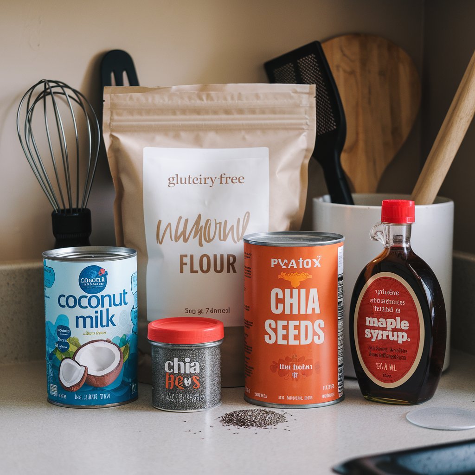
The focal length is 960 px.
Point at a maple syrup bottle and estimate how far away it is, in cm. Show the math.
Pixel: (396, 316)
Edges: (395, 199), (399, 403)
Size in pixels = √((399 − 395)² + (403 − 199)²) = 204 px
True size ≈ 14.8 cm
Depth = focal length × true size / size in pixels = 960 × 14.8 / 204 = 69.6 cm
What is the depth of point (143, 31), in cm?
81.8
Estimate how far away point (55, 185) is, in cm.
81.0
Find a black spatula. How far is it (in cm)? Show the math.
Pixel: (327, 111)
Edges: (298, 48), (349, 203)
Size in pixels = √((349 − 298)² + (203 − 48)²) = 163 px
True size ≈ 13.9 cm
Depth = focal length × true size / size in pixels = 960 × 13.9 / 163 = 81.9 cm
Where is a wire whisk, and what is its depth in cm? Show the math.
Pixel: (60, 153)
Edges: (48, 79), (76, 244)
Size in pixels = √((76 − 48)² + (244 − 79)²) = 167 px
True size ≈ 14.0 cm
Depth = focal length × true size / size in pixels = 960 × 14.0 / 167 = 80.5 cm
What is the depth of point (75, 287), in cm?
68.7
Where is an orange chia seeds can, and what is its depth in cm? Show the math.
Pixel: (293, 319)
Edges: (293, 232), (293, 407)
Size in pixels = 407 − 232 = 175 px
True size ≈ 12.7 cm
Depth = focal length × true size / size in pixels = 960 × 12.7 / 175 = 69.7 cm
